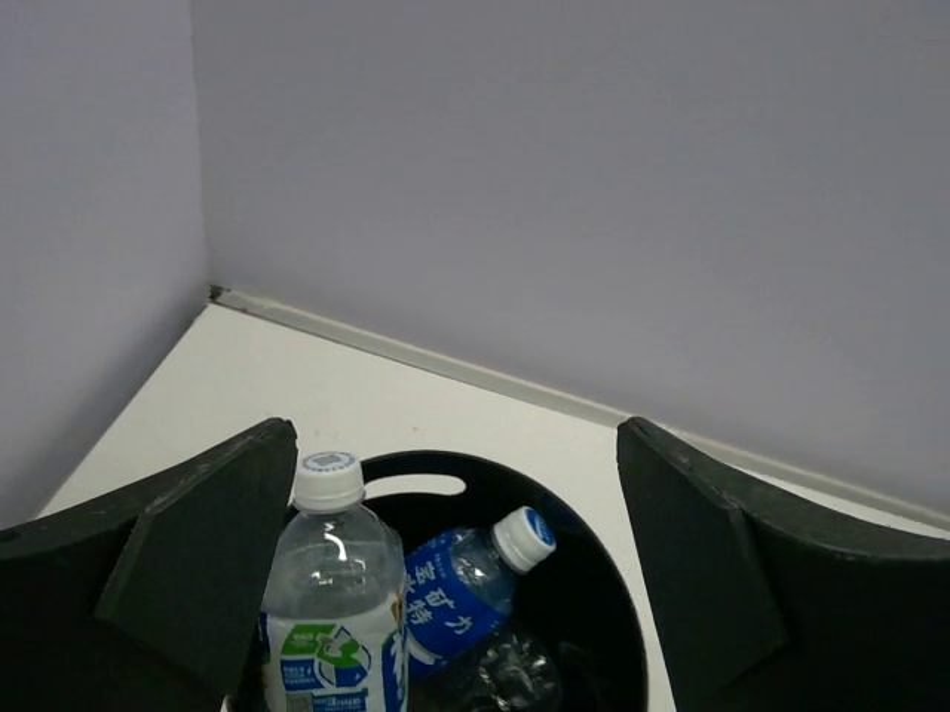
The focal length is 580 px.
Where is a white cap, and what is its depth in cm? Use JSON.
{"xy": [526, 542], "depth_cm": 32.0}
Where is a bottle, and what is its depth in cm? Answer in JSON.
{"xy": [331, 608], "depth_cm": 24.0}
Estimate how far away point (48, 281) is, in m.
0.453
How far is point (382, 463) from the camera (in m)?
0.333
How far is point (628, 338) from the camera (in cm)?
69.4
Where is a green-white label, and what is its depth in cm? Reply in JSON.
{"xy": [324, 666], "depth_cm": 24.7}
